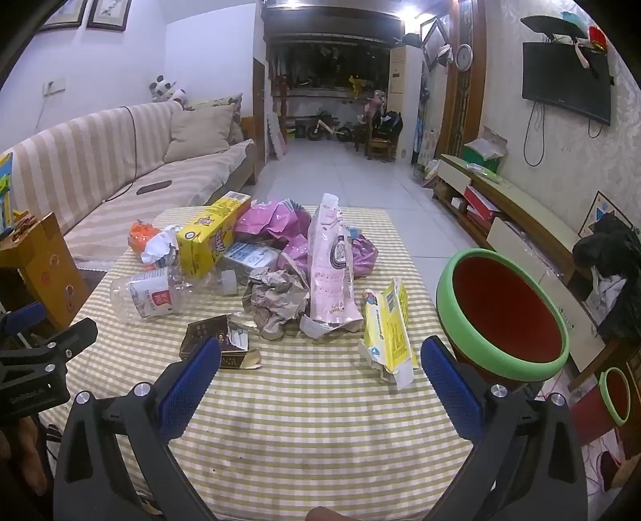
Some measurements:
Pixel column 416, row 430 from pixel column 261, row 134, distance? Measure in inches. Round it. 95 in
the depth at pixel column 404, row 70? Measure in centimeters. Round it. 211 cm
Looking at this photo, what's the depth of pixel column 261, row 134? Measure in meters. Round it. 2.03 m
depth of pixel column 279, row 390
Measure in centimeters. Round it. 21 cm
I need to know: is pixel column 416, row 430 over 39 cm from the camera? no
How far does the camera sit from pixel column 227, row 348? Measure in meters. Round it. 0.22 m
